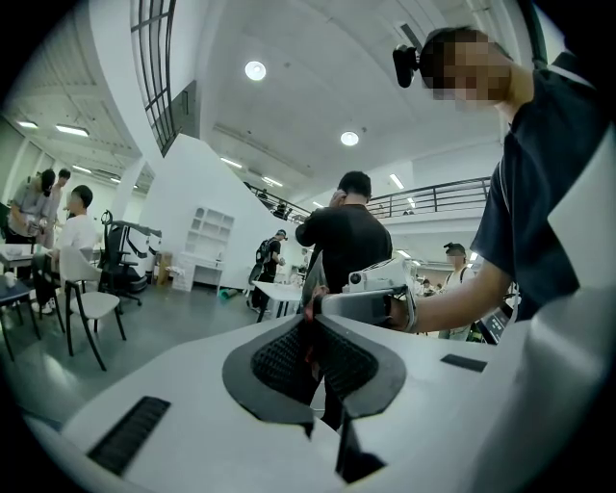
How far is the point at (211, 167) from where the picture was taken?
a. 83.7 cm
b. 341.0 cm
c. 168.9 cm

b

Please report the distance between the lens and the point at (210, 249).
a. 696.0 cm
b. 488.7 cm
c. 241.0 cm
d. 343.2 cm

d

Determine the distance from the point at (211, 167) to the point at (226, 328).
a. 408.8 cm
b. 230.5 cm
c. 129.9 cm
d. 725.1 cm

a

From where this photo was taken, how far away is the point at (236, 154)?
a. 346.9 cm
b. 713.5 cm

b

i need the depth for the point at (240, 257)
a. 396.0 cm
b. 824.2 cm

a

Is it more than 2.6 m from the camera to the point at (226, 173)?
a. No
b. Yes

b

